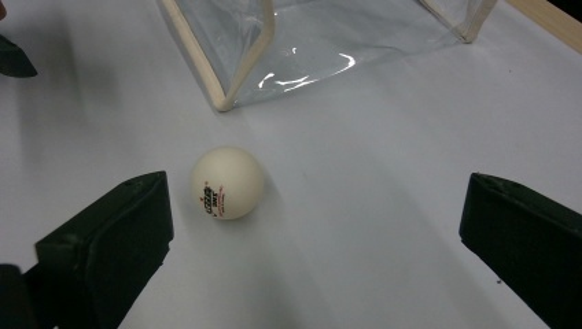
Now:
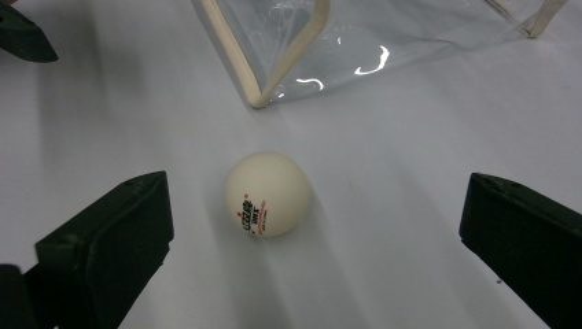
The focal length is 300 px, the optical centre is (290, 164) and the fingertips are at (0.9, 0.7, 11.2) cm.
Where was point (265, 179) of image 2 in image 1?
[223, 168]
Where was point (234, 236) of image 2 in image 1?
[201, 221]
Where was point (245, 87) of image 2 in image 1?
[211, 93]
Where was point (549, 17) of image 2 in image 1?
[480, 23]
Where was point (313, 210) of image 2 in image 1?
[269, 195]
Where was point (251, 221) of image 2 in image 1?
[212, 204]
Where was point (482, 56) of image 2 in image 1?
[424, 61]
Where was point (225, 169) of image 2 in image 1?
[192, 163]
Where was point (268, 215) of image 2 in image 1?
[226, 198]
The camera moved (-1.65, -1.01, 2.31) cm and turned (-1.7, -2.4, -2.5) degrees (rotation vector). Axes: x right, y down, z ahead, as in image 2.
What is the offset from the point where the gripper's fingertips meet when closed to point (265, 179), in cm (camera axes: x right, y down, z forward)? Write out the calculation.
In image 1: (223, 168)
Lens distortion: small
With the camera's turn undone = (223, 168) rotated by (1.7, 2.4, 2.5) degrees = (236, 156)
Parallax in x = 236 - 265 = -29 px
Pixels from centre = 236 - 290 = -54 px
Depth = (focal length * move right - pixels from centre * move ahead) / parallax = (300 * (-1.65) - (-54) * 2.31) / (-29) = (-495 - (-124.74)) / (-29) = -370.26 / (-29) = 12.8 cm
Right of the camera = (x - centre x) * depth / focal length = (265 - 290) * 12.8 / 300 = -1.1 cm
Down from the camera = (y - centre y) * depth / focal length = (179 - 164) * 12.8 / 300 = 0.6 cm
From the fingertips = (right, down, depth) - fingertips = (-1.1, 0.6, 12.8) - (0.9, 0.7, 11.2) = (-2.0, -0.1, 1.6) cm
Would the fingertips close on that exact spot? maybe
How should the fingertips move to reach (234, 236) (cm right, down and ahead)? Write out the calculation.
In image 1: (201, 221)
Lens distortion: small
With the camera's turn undone = (201, 221) rotated by (1.7, 2.4, 2.5) degrees = (213, 208)
Parallax in y = 208 - 236 = -28 px
Pixels from centre = 208 - 164 = 44 px
Depth = (focal length * move down - pixels from centre * move ahead) / parallax = (300 * (-1.01) - 44 * 2.31) / (-28) = (-303 - 101.64) / (-28) = -404.64 / (-28) = 14.5 cm
Right of the camera = (x - centre x) * depth / focal length = (234 - 290) * 14.5 / 300 = -2.7 cm
Down from the camera = (y - centre y) * depth / focal length = (236 - 164) * 14.5 / 300 = 3.5 cm
From the fingertips = (right, down, depth) - fingertips = (-2.7, 3.5, 14.5) - (0.9, 0.7, 11.2) = (-3.6, 2.8, 3.3) cm
Would the fingertips close on that exact spot? no
